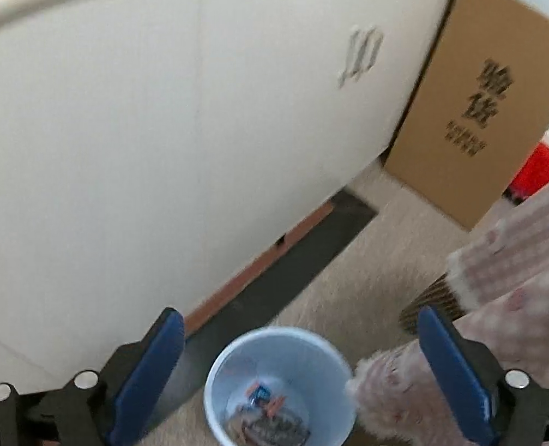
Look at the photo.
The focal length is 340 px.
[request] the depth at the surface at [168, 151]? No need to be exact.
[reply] ~401 millimeters.
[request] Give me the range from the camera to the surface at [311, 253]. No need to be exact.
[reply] ~992 millimeters.
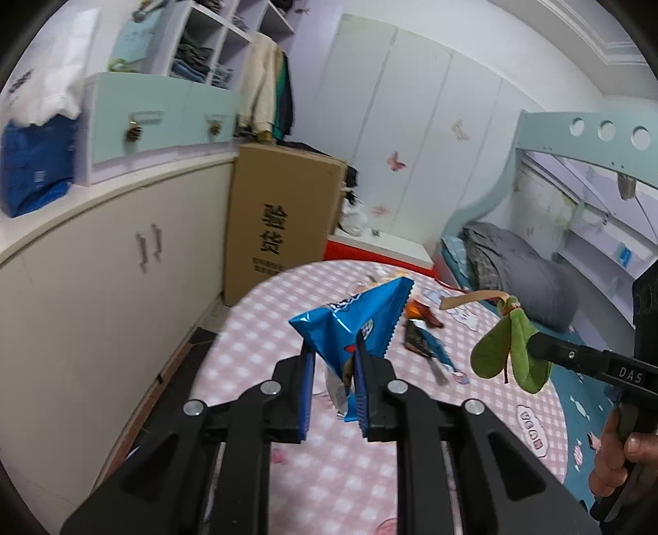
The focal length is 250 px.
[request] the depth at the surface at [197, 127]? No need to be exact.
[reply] ~721 millimeters.
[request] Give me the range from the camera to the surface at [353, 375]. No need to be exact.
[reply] ~108 millimeters.
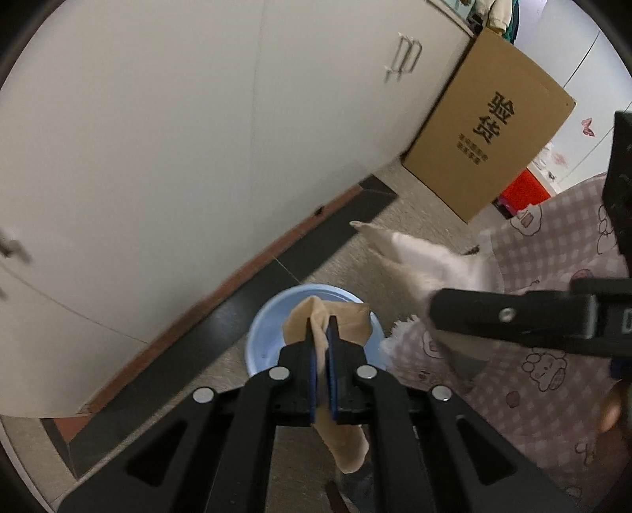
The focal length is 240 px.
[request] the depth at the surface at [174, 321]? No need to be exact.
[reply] ~541 millimeters.
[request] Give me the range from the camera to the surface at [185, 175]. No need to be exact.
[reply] ~273 millimeters.
